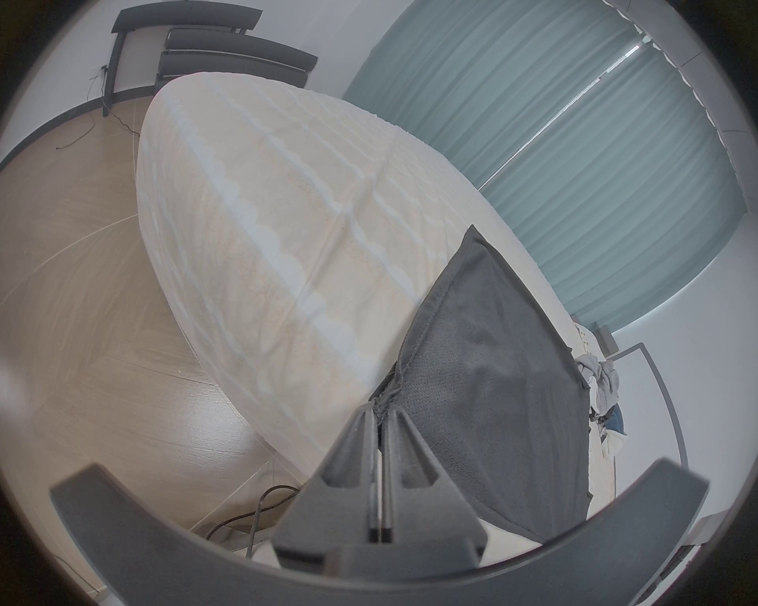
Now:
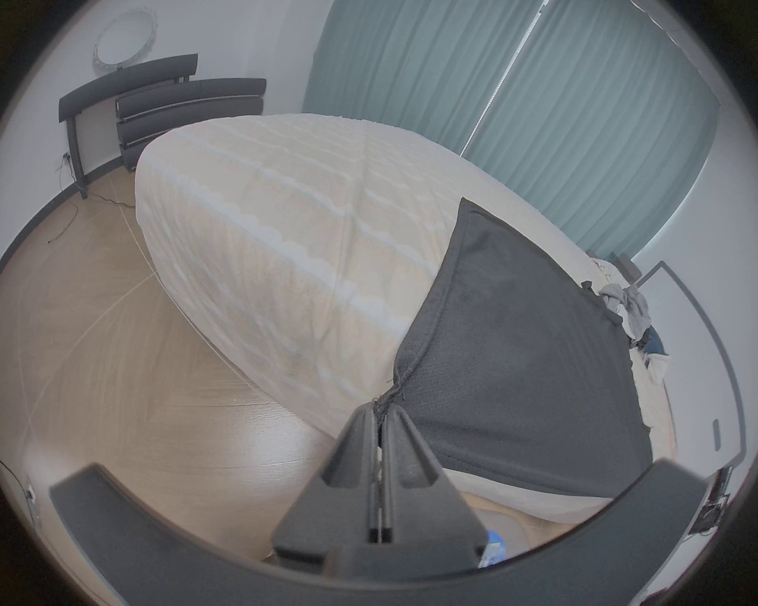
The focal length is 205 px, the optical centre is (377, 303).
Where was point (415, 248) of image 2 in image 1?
[408, 274]
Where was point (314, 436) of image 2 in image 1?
[251, 433]
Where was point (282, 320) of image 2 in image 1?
[231, 316]
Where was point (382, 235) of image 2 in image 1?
[375, 249]
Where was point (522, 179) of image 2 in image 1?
[530, 229]
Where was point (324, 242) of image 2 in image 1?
[304, 238]
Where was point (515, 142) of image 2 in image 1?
[534, 193]
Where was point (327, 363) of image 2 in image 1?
[269, 380]
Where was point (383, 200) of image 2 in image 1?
[390, 209]
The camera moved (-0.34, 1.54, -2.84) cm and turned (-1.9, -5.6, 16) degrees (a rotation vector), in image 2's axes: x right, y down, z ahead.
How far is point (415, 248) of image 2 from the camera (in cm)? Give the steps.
Match in image 1: (408, 274)
Lens distortion: small
With the camera's turn undone = (408, 274) rotated by (1.9, 5.6, -16) degrees = (418, 256)
Disparity in y = 256 - 248 = 8 px, too small to triangulate
Depth: about 19.9 cm
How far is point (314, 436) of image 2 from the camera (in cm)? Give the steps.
Match in image 1: (251, 433)
Lens distortion: too large to triangulate
Depth: about 40.3 cm
